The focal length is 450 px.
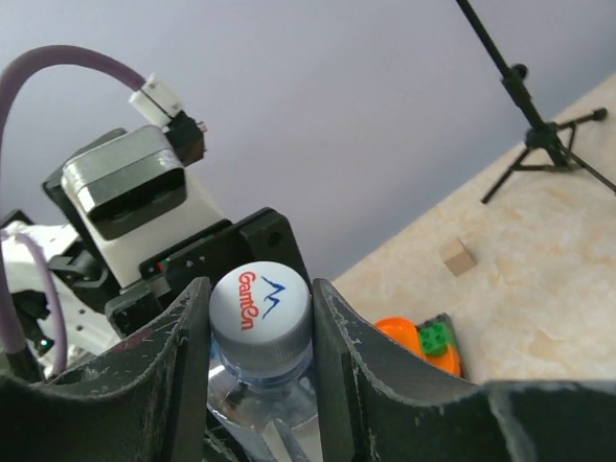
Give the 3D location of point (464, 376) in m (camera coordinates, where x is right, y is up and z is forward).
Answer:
(0.161, -0.151, 0.479)

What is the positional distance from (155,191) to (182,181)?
0.012 metres

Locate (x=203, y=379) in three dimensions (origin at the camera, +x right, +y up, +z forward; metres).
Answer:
(-0.026, -0.037, 0.110)

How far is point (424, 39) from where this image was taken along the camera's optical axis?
26.93 inches

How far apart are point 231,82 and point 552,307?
512 millimetres

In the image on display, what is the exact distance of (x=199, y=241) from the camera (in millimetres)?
208

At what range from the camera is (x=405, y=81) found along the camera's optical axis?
2.315 feet

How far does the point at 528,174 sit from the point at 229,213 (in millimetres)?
455

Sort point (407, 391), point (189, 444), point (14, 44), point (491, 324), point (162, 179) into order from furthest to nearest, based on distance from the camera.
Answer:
point (14, 44) → point (491, 324) → point (162, 179) → point (189, 444) → point (407, 391)

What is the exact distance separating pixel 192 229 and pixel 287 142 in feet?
1.731

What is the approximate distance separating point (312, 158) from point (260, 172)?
0.087 metres

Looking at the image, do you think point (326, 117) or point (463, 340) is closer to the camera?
point (463, 340)

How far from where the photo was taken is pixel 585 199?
1.791 ft

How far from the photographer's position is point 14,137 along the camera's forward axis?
2.174 feet

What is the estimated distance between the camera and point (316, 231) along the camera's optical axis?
0.793 meters

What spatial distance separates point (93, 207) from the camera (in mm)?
162

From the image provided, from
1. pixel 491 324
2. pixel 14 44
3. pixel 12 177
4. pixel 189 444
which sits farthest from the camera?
pixel 12 177

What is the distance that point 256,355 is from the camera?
12.2 cm

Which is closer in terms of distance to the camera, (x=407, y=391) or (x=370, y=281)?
(x=407, y=391)

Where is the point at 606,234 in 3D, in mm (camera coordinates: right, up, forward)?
(312, -4, 493)

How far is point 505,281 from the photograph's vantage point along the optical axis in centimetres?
53.3

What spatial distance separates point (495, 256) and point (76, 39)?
641mm
